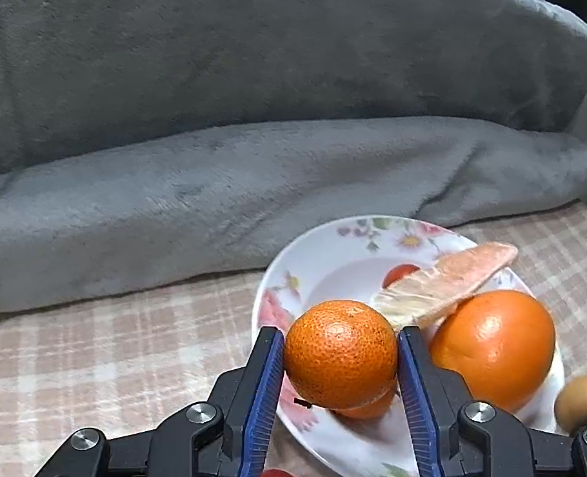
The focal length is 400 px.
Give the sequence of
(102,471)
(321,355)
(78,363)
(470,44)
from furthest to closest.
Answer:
(470,44) > (78,363) > (321,355) > (102,471)

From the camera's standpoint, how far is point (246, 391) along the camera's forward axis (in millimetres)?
90

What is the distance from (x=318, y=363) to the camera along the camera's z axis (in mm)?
108

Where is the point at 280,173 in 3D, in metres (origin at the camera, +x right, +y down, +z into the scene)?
(-0.008, -0.038, 0.236)

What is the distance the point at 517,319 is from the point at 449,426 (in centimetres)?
11.4

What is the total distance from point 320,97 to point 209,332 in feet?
0.531

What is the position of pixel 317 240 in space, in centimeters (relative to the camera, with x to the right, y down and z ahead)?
(1.4, 0.1, 23.3)

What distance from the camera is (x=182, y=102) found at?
0.216m

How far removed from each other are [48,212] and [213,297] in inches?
4.26

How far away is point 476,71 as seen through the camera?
0.911 feet

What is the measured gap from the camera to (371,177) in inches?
10.47

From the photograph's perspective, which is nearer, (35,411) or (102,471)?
(102,471)

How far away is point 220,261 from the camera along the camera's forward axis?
231mm

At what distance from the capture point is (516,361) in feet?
0.494

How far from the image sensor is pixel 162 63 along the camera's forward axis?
194mm

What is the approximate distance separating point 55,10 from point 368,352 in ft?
0.677

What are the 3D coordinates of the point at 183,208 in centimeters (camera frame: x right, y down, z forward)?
(-5.9, -1.6, 20.8)

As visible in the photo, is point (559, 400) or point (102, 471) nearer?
point (102, 471)

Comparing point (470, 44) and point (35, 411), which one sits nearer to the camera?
point (35, 411)

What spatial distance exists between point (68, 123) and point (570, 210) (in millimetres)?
473

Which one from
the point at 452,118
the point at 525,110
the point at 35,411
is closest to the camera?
the point at 35,411

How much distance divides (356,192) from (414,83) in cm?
9.6

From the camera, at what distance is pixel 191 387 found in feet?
0.620
